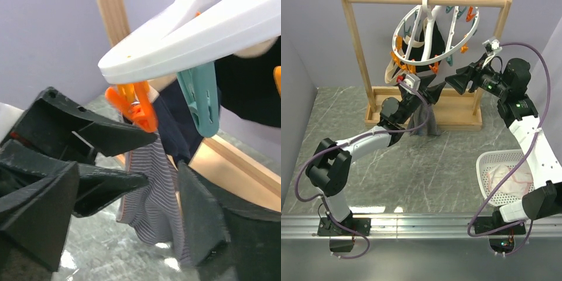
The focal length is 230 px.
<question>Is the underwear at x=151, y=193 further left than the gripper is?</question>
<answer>No</answer>
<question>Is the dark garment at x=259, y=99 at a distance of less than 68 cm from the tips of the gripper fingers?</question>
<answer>Yes</answer>
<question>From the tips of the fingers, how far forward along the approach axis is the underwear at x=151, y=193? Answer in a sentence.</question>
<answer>Moving straight along its axis, the tool tip reaches the level of the underwear at x=151, y=193 after 9.2 cm.</answer>
